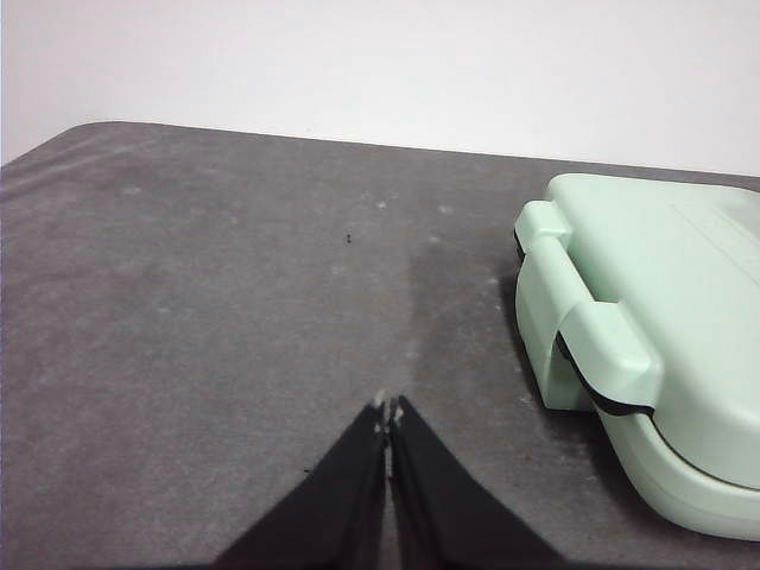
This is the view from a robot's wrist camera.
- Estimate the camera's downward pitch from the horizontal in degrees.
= 31
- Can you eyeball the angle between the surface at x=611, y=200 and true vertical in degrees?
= 90
